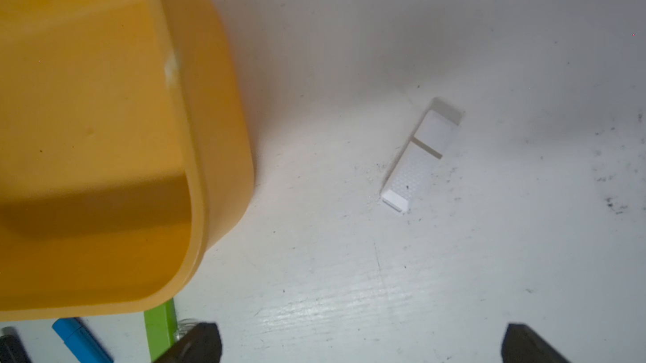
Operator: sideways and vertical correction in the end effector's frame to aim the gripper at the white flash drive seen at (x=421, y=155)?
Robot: 37 mm to the right, 23 mm up
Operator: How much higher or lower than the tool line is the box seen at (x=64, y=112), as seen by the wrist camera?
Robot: 33 mm up
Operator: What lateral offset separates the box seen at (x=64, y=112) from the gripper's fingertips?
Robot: 188 mm to the left
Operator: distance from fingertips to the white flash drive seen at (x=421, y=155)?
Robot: 95 mm
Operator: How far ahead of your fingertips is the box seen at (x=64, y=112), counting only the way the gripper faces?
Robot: 125 mm
